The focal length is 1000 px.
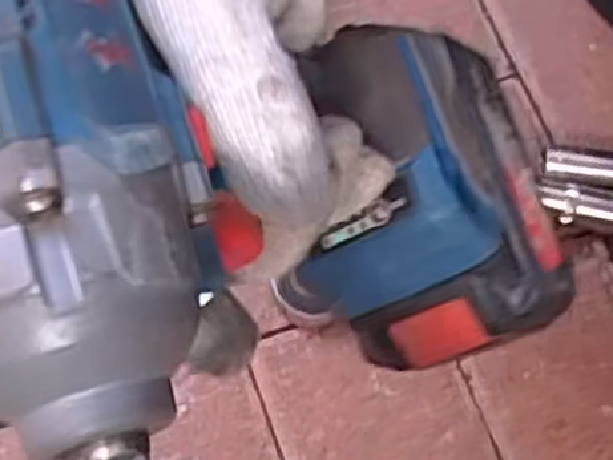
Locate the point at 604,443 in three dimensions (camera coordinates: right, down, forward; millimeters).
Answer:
(142, 103, 487)

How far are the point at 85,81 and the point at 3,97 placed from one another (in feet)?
0.065

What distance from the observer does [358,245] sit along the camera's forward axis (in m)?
0.329

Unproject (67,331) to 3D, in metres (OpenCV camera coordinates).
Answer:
(-0.044, 0.019, 0.181)

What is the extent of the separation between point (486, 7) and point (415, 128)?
11.07 inches

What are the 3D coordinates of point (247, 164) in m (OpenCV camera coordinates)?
(-0.015, -0.016, 0.244)

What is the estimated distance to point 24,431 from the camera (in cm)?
18.9

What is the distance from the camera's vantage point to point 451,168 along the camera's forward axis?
325mm

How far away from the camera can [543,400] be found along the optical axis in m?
0.496

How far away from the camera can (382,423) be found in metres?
0.481

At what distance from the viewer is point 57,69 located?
193 mm

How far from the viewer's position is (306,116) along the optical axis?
246 mm

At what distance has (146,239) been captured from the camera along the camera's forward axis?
0.190 metres

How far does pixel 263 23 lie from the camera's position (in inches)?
9.63
